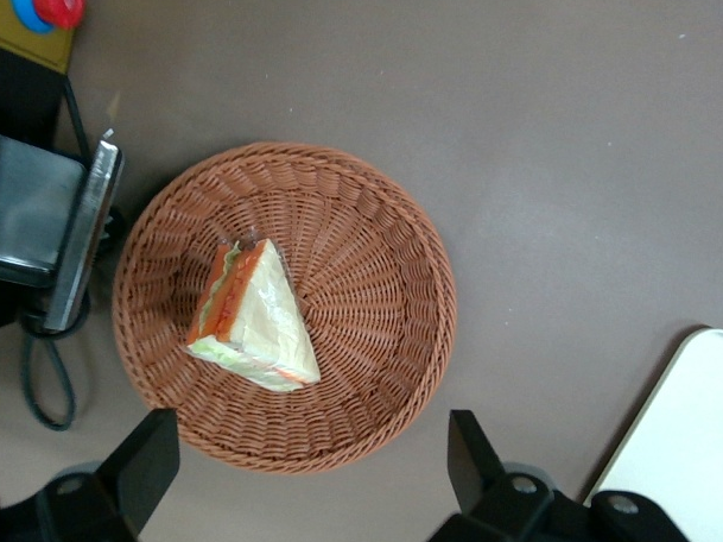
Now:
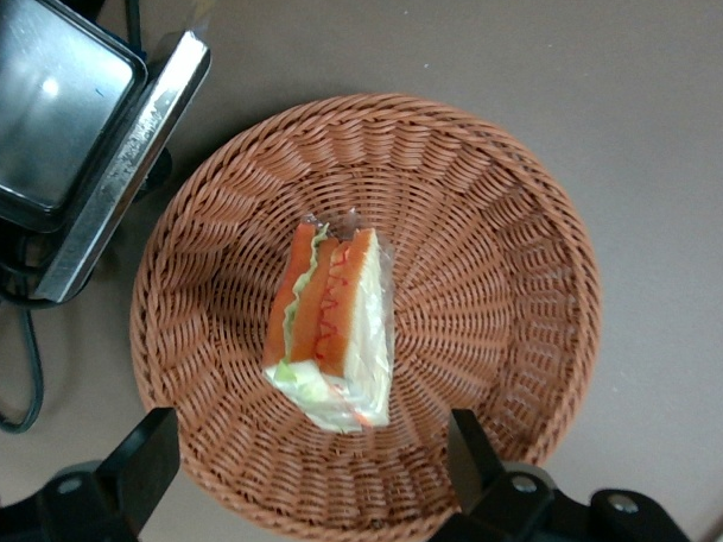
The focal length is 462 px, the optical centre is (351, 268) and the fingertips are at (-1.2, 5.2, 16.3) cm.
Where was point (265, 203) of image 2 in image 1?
[196, 235]
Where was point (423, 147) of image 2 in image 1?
[292, 173]
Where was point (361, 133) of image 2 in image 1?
[243, 174]
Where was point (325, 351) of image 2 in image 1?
[221, 328]
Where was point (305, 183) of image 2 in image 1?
[220, 215]
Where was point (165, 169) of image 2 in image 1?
[121, 225]
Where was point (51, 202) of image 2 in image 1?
[48, 266]
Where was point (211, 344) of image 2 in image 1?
[182, 343]
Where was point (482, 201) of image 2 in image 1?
[352, 201]
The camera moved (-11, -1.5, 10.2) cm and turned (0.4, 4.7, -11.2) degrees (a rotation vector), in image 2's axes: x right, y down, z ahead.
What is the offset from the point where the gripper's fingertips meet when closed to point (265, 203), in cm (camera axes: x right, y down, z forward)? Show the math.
Match in image 1: (196, 235)
Lens distortion: small
Without the rotation = (196, 235) rotated by (-0.4, -4.7, 11.2) degrees = (162, 203)
Parallax in x = 162 - 265 = -103 px
Pixels from centre = 162 - 351 = -189 px
Depth = (focal length · move right - pixels from centre · move ahead) / parallax = (462 · (-11) - (-189) · 10.2) / (-103) = (-5082 - (-1927.8)) / (-103) = -3154.2 / (-103) = 30.6 cm
Right of the camera = (x - centre x) · depth / focal length = (265 - 351) · 30.6 / 462 = -5.7 cm
Down from the camera = (y - centre y) · depth / focal length = (203 - 268) · 30.6 / 462 = -4.3 cm
Offset = (right, down, depth) - fingertips = (-5.7, -4.3, 30.6) - (-1.2, 5.2, 16.3) = (-4.5, -9.5, 14.3) cm
Between the fingers? no
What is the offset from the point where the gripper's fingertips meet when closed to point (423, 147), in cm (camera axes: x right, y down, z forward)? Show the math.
Match in image 1: (292, 173)
Lens distortion: small
Without the rotation = (292, 173) rotated by (-0.4, -4.7, 11.2) degrees = (273, 162)
Parallax in x = 273 - 423 = -150 px
Pixels from centre = 273 - 351 = -78 px
Depth = (focal length · move right - pixels from centre · move ahead) / parallax = (462 · (-11) - (-78) · 10.2) / (-150) = (-5082 - (-795.6)) / (-150) = -4286.4 / (-150) = 28.6 cm
Right of the camera = (x - centre x) · depth / focal length = (423 - 351) · 28.6 / 462 = 4.5 cm
Down from the camera = (y - centre y) · depth / focal length = (147 - 268) · 28.6 / 462 = -7.5 cm
Offset = (right, down, depth) - fingertips = (4.5, -7.5, 28.6) - (-1.2, 5.2, 16.3) = (5.7, -12.7, 12.3) cm
Between the fingers? no
